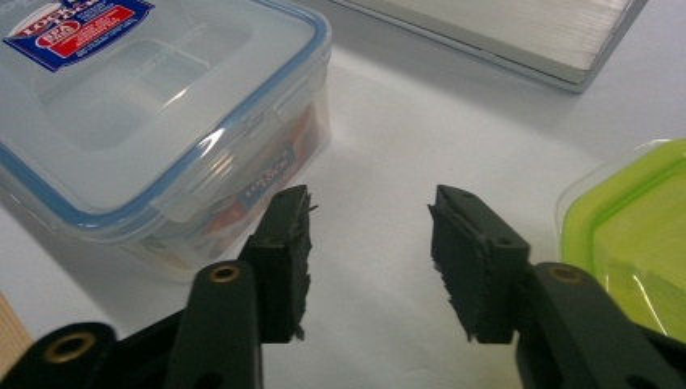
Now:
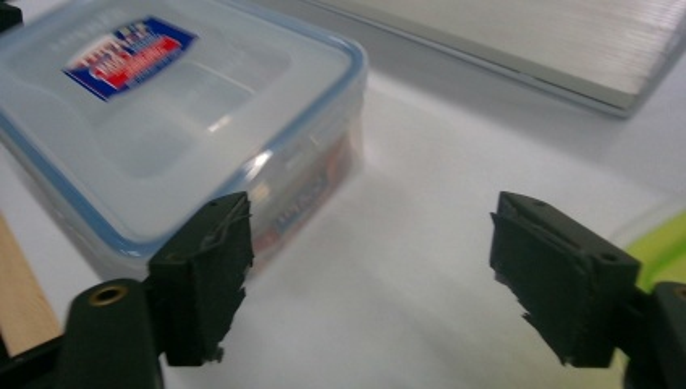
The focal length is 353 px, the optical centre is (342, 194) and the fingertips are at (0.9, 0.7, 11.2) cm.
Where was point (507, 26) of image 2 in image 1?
[469, 4]
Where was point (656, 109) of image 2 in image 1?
[605, 84]
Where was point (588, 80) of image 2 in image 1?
[544, 56]
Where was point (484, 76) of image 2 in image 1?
[447, 54]
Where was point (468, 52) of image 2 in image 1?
[432, 30]
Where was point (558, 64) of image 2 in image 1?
[517, 41]
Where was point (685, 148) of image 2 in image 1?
[628, 120]
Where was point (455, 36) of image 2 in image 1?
[419, 13]
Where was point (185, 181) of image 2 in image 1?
[143, 153]
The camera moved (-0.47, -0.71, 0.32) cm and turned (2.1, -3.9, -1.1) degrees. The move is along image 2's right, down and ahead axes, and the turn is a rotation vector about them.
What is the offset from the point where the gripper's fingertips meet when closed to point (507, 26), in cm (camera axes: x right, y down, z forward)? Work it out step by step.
In image 1: (469, 4)
Lens distortion: small
With the camera's turn undone = (469, 4) rotated by (-2.1, 3.9, 1.1) degrees = (498, 18)
Disparity in x = 498 - 507 = -9 px, too small to triangulate
Estimated depth ≈ 23.2 cm
Right of the camera = (x - centre x) · depth / focal length = (507 - 342) · 23.2 / 353 = 10.8 cm
Down from the camera = (y - centre y) · depth / focal length = (26 - 194) · 23.2 / 353 = -11.0 cm
Offset = (right, down, depth) - fingertips = (10.8, -11.0, 23.2) - (0.9, 0.7, 11.2) = (9.9, -11.7, 12.0) cm
Between the fingers? no
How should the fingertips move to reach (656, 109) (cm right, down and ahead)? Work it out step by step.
In image 1: (605, 84)
Lens distortion: small
With the camera's turn undone = (605, 84) rotated by (-2.1, 3.9, 1.1) degrees = (643, 98)
Disparity in x = 643 - 656 = -13 px
Pixels from centre = 643 - 342 = 301 px
Depth = (focal length · move right - pixels from centre · move ahead) / disparity = (353 · (-0.47) - 301 · 0.32) / (-13) = (-165.91 - 96.32) / (-13) = -262.23 / (-13) = 20.2 cm
Right of the camera = (x - centre x) · depth / focal length = (656 - 342) · 20.2 / 353 = 18.0 cm
Down from the camera = (y - centre y) · depth / focal length = (109 - 194) · 20.2 / 353 = -4.9 cm
Offset = (right, down, depth) - fingertips = (18.0, -4.9, 20.2) - (0.9, 0.7, 11.2) = (17.1, -5.6, 9.0) cm
Between the fingers? no
